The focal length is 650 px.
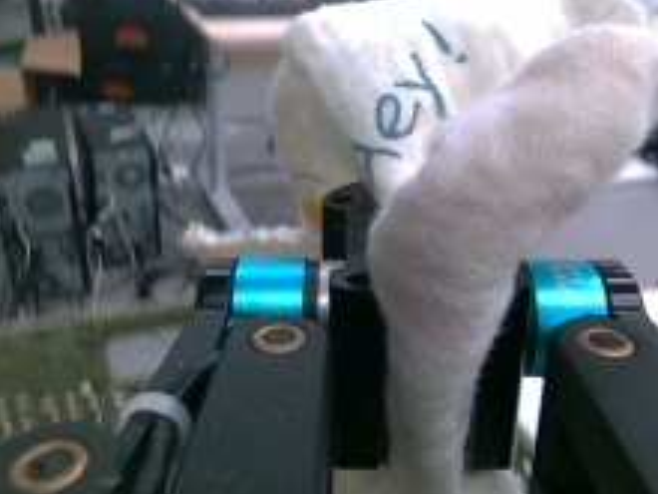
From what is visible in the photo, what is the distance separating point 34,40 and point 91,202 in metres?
1.21

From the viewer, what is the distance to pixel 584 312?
0.08m

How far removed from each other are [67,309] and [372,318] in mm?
1596

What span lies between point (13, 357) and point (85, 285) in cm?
133.4

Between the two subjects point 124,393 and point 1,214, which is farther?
point 1,214

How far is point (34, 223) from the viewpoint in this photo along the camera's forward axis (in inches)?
57.76

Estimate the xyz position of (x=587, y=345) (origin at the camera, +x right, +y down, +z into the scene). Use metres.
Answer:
(0.029, 0.011, 0.072)

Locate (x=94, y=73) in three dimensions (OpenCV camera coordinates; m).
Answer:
(-0.935, -0.692, 2.546)

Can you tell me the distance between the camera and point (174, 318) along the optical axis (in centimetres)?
35.0

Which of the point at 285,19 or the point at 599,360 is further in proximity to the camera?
the point at 285,19

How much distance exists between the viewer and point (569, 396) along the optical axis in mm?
71

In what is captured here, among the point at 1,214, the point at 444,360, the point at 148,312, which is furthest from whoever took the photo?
the point at 1,214

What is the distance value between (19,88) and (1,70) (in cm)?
7.9

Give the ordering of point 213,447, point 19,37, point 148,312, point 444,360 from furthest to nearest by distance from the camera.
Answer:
point 19,37
point 148,312
point 444,360
point 213,447

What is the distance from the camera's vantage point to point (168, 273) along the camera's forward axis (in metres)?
1.69

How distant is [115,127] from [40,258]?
15.29 inches

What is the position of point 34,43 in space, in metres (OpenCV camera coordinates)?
(-1.120, -0.774, 2.419)

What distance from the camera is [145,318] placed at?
0.34 metres

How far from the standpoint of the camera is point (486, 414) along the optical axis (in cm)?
8.9

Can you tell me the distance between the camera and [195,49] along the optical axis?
8.508ft

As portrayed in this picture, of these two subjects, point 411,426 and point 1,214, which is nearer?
point 411,426

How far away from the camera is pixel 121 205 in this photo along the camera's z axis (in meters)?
1.63

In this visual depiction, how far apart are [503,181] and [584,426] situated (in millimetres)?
26
